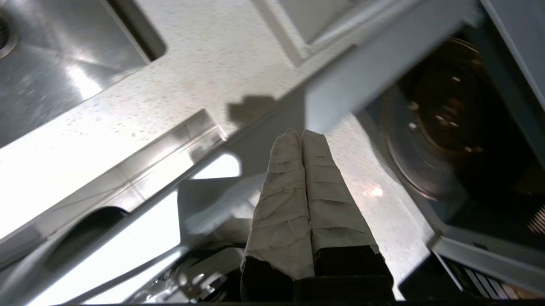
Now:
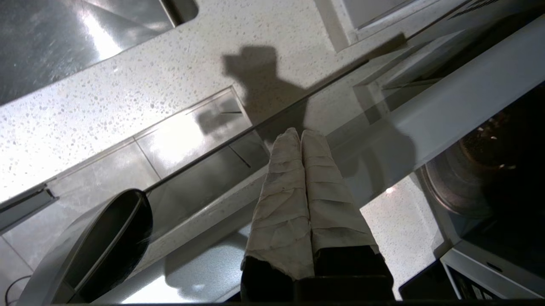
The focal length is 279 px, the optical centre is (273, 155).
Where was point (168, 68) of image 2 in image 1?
[144, 99]
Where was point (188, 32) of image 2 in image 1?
[160, 67]
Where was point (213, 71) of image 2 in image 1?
[185, 97]
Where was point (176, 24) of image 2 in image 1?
[149, 62]
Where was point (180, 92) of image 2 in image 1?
[157, 119]
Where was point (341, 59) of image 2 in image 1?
[301, 73]
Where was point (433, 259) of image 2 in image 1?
[427, 251]
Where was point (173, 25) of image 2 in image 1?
[145, 63]
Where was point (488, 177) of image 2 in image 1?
[458, 161]
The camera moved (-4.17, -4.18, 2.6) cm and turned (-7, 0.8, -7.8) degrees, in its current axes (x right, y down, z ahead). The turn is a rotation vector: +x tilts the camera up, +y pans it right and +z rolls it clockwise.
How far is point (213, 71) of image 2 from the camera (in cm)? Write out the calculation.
Match in image 1: (185, 97)
Lens distortion: small
Corrected for the turn = (185, 97) rotated by (7, -0.8, 7.8) degrees = (189, 48)
Disparity in x = 189 - 213 = -24 px
Pixels from centre = 189 - 273 = -84 px
Depth = (focal length * move right - pixels from centre * move ahead) / disparity = (279 * (-4.17) - (-84) * 2.6) / (-24) = (-1163.43 - (-218.4)) / (-24) = -945.03 / (-24) = 39.4 cm
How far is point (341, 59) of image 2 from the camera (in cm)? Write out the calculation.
Match in image 1: (301, 73)
Lens distortion: small
Corrected for the turn = (301, 73) rotated by (7, -0.8, 7.8) degrees = (312, 39)
Disparity in x = 312 - 341 = -29 px
Pixels from centre = 312 - 273 = 39 px
Depth = (focal length * move right - pixels from centre * move ahead) / disparity = (279 * (-4.17) - 39 * 2.6) / (-29) = (-1163.43 - 101.4) / (-29) = -1264.83 / (-29) = 43.6 cm
